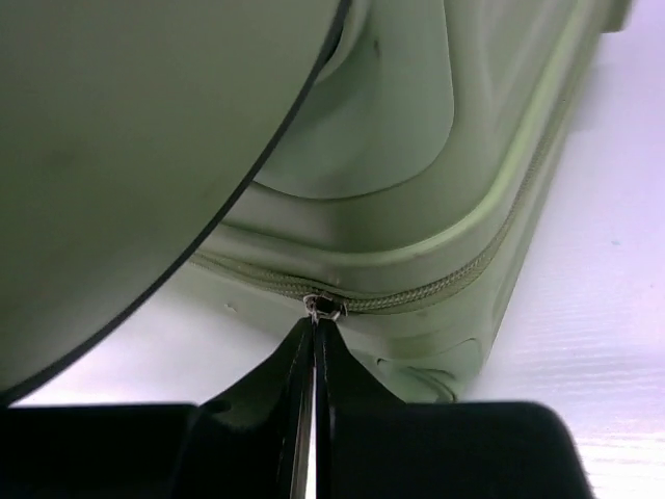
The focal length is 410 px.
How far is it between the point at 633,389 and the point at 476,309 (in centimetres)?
10.0

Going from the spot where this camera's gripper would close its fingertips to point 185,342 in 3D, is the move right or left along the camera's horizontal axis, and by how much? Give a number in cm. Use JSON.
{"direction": "left", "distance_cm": 10.3}

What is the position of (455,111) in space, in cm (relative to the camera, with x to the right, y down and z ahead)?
(3.0, -3.5, 10.1)

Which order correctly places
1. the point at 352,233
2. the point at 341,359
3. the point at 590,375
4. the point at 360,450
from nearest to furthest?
1. the point at 360,450
2. the point at 341,359
3. the point at 352,233
4. the point at 590,375

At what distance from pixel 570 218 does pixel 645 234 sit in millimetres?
38

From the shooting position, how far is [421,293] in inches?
5.07

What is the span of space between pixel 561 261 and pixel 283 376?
20.9 centimetres

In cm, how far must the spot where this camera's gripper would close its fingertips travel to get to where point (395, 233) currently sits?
4.6

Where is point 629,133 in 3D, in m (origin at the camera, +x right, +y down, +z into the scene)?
(0.193, -0.078, 0.265)

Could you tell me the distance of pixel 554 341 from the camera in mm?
209

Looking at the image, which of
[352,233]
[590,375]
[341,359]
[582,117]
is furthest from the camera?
[582,117]

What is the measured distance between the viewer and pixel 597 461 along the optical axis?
175 millimetres

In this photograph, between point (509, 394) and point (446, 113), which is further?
point (446, 113)

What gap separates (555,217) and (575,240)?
0.020 metres

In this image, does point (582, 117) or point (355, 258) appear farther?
point (582, 117)

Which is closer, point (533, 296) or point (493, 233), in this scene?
point (493, 233)

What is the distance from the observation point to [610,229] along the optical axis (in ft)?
0.764

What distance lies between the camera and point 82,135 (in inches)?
2.26

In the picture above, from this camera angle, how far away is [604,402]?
0.611 ft

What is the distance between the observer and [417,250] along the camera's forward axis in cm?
11.8

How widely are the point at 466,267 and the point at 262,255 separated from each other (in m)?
0.066

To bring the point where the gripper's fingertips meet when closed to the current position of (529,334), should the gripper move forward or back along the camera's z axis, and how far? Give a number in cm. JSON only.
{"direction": "forward", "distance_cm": 6.6}

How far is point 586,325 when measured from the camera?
0.682 feet

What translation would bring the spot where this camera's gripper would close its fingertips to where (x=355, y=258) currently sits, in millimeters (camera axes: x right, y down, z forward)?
(12, -17, -26)

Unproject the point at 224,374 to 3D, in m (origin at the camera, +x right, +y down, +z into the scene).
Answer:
(-0.073, 0.081, 0.271)

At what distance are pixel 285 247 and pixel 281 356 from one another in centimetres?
4.9

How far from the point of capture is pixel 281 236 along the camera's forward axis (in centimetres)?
13.3
